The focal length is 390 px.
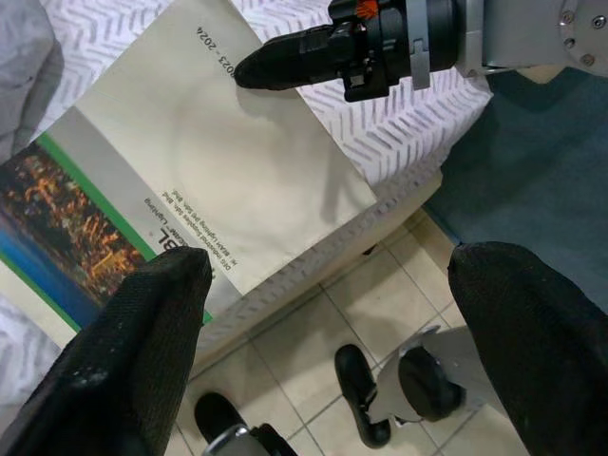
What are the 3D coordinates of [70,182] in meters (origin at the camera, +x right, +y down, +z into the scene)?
(-0.181, -0.037, 0.290)

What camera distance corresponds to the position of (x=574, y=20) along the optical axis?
15.8 centimetres

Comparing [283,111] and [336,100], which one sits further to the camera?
[336,100]

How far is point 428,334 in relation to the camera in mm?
452

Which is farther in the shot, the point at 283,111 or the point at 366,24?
the point at 283,111

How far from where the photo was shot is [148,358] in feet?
0.21

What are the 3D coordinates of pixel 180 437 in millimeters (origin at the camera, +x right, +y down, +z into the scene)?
(-230, 375, 687)

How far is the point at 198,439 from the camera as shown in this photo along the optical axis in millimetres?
691

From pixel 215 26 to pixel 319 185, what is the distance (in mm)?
133

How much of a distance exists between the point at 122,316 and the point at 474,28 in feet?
0.69

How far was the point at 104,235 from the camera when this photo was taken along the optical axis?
30.3 cm

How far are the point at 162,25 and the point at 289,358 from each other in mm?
654

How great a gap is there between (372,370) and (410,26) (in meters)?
0.71

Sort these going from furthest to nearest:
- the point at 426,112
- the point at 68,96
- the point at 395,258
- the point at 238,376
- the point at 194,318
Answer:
the point at 395,258 > the point at 238,376 > the point at 426,112 > the point at 68,96 > the point at 194,318

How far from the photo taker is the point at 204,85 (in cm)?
26.6

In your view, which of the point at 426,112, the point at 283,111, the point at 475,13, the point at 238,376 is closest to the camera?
the point at 475,13

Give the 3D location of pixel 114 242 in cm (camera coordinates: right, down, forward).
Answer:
(-15.5, 1.0, 30.5)

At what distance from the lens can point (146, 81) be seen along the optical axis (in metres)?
0.27

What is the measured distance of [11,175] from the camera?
0.29m

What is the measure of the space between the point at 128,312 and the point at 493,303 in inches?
2.86

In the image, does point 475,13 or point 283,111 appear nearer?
point 475,13

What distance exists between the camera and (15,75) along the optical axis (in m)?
0.33

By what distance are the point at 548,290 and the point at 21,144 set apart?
16.06 inches
